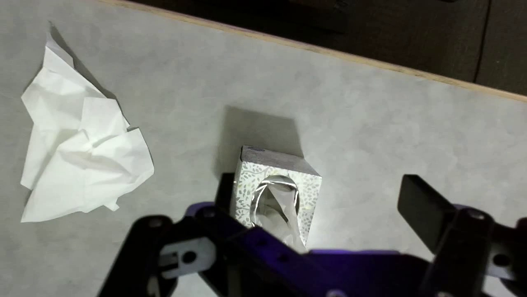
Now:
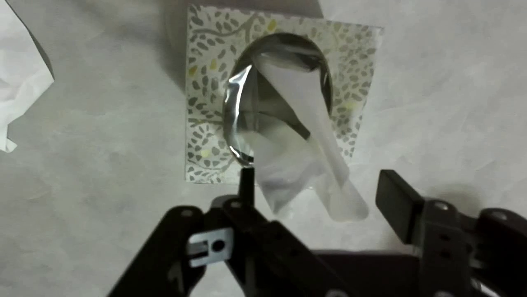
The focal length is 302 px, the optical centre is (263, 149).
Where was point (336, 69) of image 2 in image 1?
[301, 191]
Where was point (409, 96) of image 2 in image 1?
[353, 202]
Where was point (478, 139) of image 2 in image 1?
[399, 232]
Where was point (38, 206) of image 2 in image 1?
[117, 248]
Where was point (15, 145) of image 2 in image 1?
[118, 207]
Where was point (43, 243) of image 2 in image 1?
hidden
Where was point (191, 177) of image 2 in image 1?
hidden
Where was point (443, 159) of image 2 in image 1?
[378, 243]
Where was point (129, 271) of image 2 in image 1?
on the gripper
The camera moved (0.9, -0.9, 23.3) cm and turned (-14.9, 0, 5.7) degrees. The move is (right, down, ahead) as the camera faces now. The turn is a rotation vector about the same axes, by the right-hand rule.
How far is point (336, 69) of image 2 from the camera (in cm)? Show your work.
In image 1: (301, 191)
Lens distortion: small
With the camera's turn undone = (301, 191) rotated by (14.9, 0, -5.7) degrees = (301, 108)
Disparity in y = 108 - 69 = 39 px
Pixels from centre = 108 - 149 = -41 px
Depth = (focal length * move down - pixels from centre * move ahead) / disparity = (302 * (-0.9) - (-41) * 23.3) / 39 = (-271.8 - (-955.3)) / 39 = 683.5 / 39 = 17.5 cm
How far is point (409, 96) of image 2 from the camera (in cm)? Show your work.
In image 1: (353, 202)
Lens distortion: small
With the camera's turn undone = (353, 202) rotated by (14.9, 0, -5.7) degrees = (353, 114)
Disparity in x = 353 - 409 = -56 px
Pixels from centre = 353 - 263 = 90 px
Depth = (focal length * move right - pixels from centre * move ahead) / disparity = (302 * 0.9 - 90 * 23.3) / (-56) = (271.8 - 2097) / (-56) = -1825.2 / (-56) = 32.6 cm
